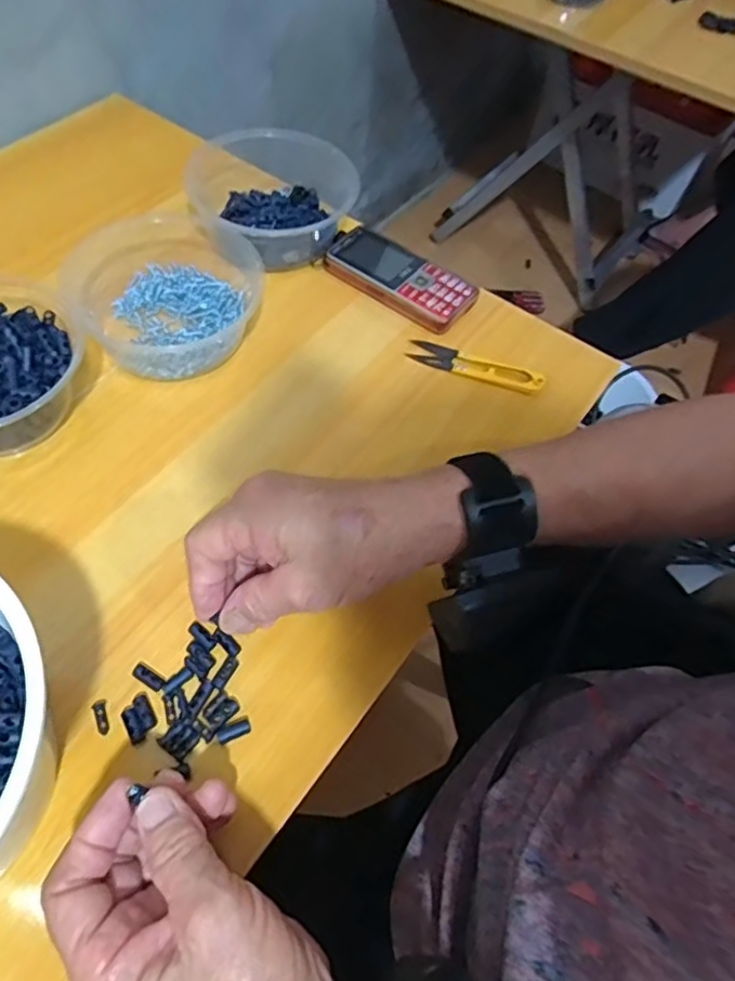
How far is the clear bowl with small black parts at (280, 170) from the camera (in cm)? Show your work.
Endpoints: (184, 190), (360, 190)
Actual size ≈ 15.6 cm
Apparent size = 360 − 184 = 176 px
Focal length ≈ 640 px
Distance from the camera = focal length × actual size ÷ apparent size = 640 × 15.6 ÷ 176 = 56.7 cm
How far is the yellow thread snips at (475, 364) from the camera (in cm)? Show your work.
Endpoints: (410, 343), (545, 382)
Actual size ≈ 11.2 cm
Apparent size = √((545 − 410)² + (382 − 343)²) = 141 px
Distance from the camera = focal length × actual size ÷ apparent size = 640 × 11.2 ÷ 141 = 50.8 cm
